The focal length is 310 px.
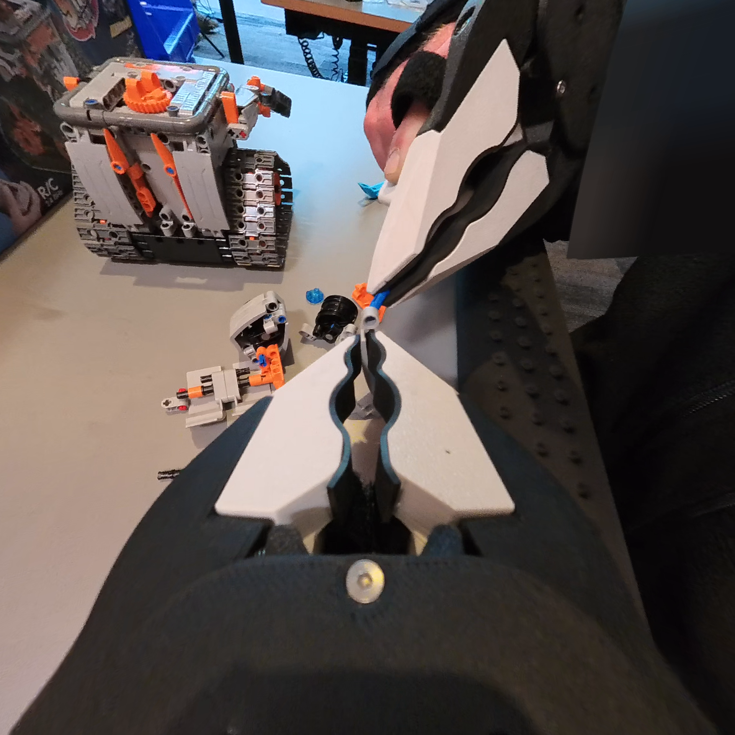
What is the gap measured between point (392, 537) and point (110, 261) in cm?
32.8

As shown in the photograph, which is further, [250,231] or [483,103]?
[250,231]

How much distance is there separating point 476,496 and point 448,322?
0.23 metres

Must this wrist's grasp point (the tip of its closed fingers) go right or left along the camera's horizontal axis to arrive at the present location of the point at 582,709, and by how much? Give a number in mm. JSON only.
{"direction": "right", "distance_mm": 26}

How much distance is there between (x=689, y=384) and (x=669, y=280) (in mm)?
81

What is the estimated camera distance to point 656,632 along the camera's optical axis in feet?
0.55

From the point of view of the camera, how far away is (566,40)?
12.2 centimetres

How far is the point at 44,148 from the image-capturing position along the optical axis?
0.28 meters

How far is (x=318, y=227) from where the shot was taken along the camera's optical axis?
0.33 m

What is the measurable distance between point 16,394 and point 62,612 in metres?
0.14

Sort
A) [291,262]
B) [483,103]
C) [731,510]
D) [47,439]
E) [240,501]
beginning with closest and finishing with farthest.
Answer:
[240,501] < [483,103] < [731,510] < [47,439] < [291,262]

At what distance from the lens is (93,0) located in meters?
0.30

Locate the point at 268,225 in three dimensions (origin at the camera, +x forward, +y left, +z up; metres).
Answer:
(0.255, 0.081, 0.117)

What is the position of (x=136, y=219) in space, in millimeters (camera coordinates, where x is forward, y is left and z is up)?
(234, 176, 112)

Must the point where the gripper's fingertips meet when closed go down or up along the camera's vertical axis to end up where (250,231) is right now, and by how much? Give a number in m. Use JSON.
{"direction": "up", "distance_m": 0.096}

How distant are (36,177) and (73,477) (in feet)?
0.95

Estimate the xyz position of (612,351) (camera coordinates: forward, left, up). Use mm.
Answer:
(239, -190, 12)

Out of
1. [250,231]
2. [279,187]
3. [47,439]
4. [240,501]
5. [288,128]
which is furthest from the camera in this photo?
[288,128]

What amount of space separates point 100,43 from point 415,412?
506 mm

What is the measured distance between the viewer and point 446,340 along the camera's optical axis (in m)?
0.27

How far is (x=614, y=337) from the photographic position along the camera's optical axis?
9.59 inches

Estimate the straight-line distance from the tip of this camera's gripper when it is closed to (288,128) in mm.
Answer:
442

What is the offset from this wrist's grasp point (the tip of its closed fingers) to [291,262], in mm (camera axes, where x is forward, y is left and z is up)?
(149, 75, 87)

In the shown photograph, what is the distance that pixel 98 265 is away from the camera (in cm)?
27.4

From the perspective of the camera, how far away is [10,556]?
165 millimetres

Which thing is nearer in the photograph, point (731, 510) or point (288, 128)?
point (731, 510)

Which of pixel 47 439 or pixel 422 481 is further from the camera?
pixel 47 439
